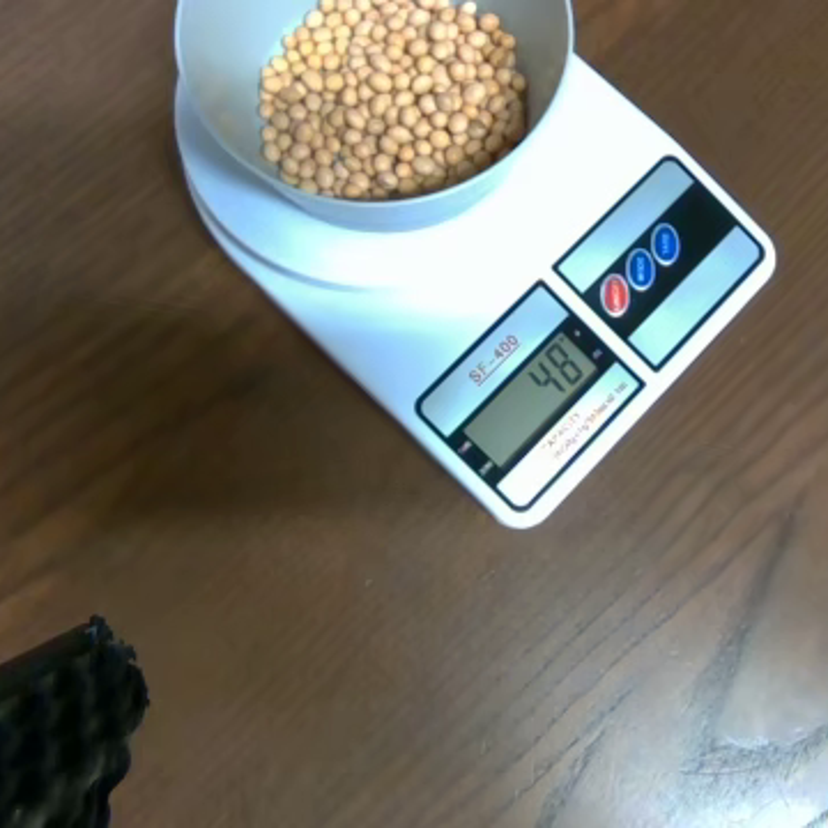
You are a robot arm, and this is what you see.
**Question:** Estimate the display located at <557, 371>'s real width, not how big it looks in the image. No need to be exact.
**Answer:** 2 cm

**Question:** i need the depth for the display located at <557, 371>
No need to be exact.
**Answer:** 27 cm

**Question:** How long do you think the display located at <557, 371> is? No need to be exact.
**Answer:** 5 cm

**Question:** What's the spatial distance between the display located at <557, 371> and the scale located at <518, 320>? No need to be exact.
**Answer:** 2 cm

